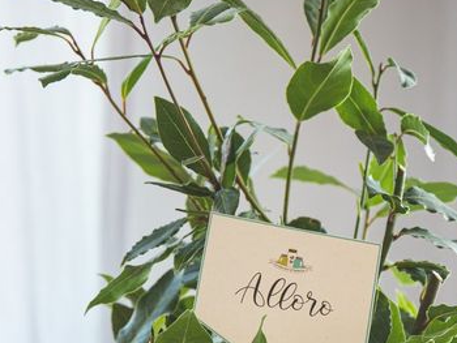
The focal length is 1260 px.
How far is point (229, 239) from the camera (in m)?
0.664
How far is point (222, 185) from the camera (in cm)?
71.0
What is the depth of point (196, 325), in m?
0.654
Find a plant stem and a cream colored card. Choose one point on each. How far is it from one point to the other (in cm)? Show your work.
Plant stem: at (312, 58), depth ≈ 69.0 cm
Cream colored card: at (286, 290), depth ≈ 65.9 cm
Difference in the image plane ≈ 12.5 cm
Depth difference = 69.0 - 65.9 = 3.1 cm
Straight-line distance = √(difference in the image plane² + depth difference²) = √(12.5² + 3.1²) = 12.9 cm
